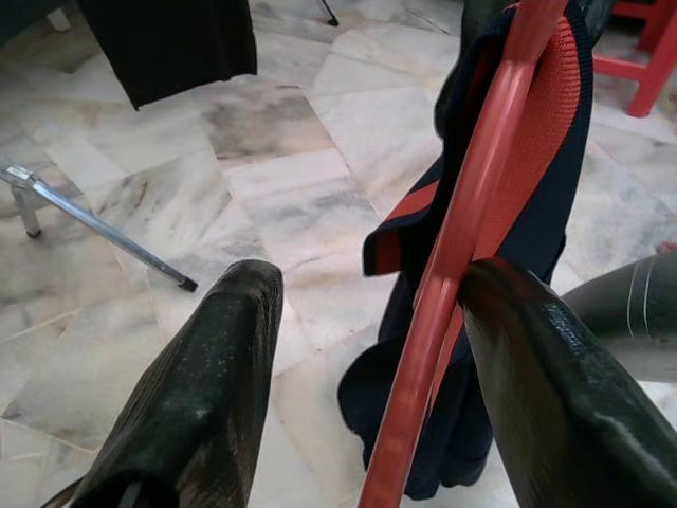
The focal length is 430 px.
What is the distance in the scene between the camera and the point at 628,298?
0.321 metres

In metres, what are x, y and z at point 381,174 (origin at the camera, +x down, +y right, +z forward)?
(-0.202, 0.100, 1.105)

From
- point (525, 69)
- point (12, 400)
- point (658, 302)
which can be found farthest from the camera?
point (12, 400)

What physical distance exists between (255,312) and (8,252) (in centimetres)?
122.4

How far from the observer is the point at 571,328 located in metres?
0.066

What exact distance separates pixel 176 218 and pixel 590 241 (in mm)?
986

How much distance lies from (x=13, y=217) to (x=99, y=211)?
0.218 m

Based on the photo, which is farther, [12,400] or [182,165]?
[182,165]

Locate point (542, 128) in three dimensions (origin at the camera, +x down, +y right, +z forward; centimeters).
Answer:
(-3.1, 5.0, 10.7)

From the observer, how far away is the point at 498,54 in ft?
0.327

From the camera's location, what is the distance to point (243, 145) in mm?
1178

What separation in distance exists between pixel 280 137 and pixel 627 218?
0.903 metres

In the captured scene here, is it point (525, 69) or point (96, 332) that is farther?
point (96, 332)

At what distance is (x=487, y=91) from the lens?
10.7cm

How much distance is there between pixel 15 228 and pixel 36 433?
531 mm

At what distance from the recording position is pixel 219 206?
41.84 inches

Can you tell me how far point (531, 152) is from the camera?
11.2 centimetres

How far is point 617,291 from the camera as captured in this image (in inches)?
13.12

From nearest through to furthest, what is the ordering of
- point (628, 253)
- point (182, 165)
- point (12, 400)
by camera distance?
1. point (12, 400)
2. point (628, 253)
3. point (182, 165)

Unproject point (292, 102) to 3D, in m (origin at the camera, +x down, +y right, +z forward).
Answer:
(-0.449, -0.150, 1.274)

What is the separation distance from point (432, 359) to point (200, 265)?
94.0cm

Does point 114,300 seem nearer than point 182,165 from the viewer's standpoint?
Yes

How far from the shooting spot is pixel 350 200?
1.059 m
